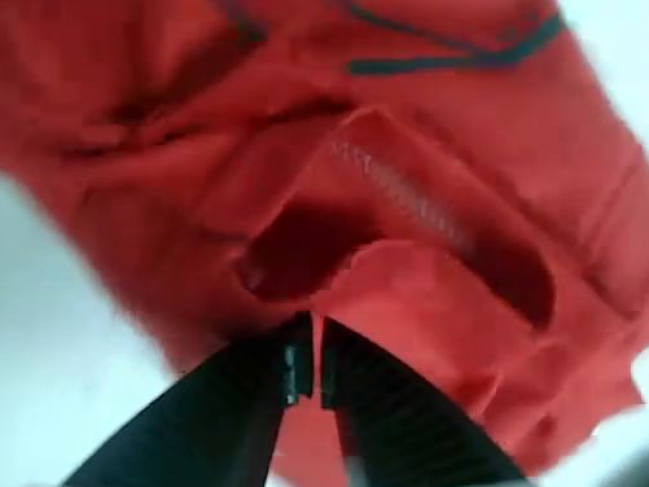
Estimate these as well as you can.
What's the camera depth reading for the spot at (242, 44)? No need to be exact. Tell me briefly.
Roughly 0.13 m from the viewpoint.
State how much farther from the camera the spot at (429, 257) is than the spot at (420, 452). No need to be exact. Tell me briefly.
0.05 m behind.
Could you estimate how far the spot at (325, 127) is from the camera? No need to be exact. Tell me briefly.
Roughly 0.13 m from the viewpoint.
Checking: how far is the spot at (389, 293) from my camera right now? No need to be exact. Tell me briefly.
The depth is 0.14 m.
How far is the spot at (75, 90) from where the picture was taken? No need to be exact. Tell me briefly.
Roughly 0.13 m.
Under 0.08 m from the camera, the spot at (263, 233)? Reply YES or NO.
NO
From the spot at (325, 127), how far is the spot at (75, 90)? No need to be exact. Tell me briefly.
About 0.06 m apart.
